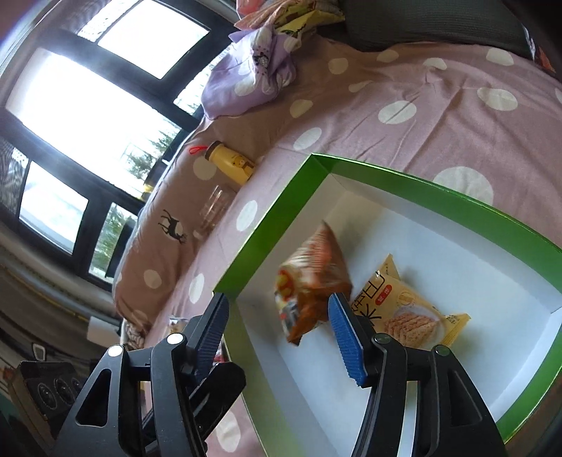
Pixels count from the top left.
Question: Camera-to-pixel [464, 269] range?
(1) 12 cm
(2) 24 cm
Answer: (1)

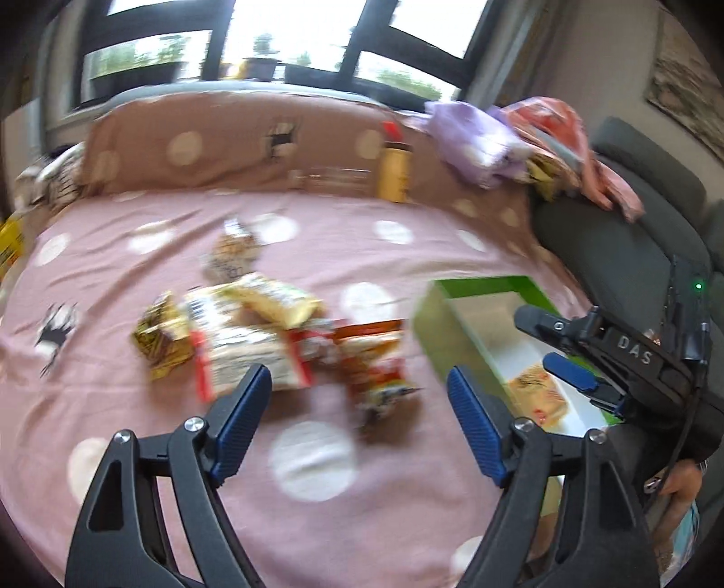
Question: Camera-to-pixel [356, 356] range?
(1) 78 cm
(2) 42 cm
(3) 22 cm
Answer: (3)

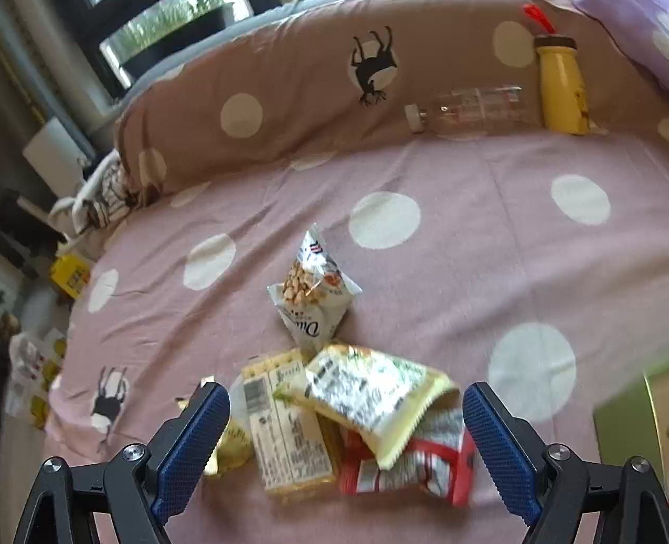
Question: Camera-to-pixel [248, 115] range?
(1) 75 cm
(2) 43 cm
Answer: (2)

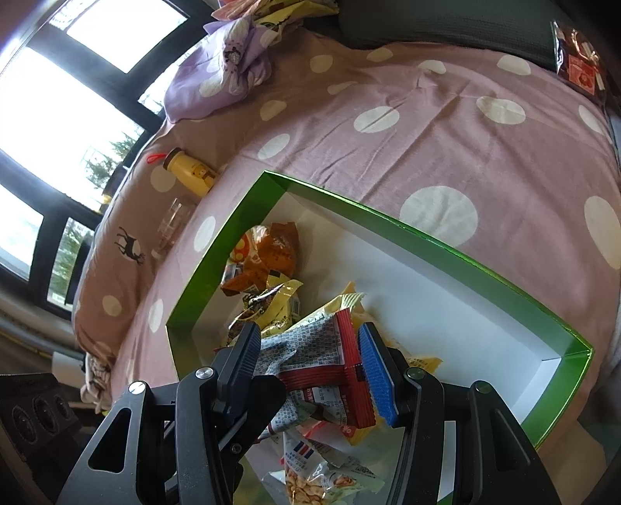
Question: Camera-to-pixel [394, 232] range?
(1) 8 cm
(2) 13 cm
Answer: (2)

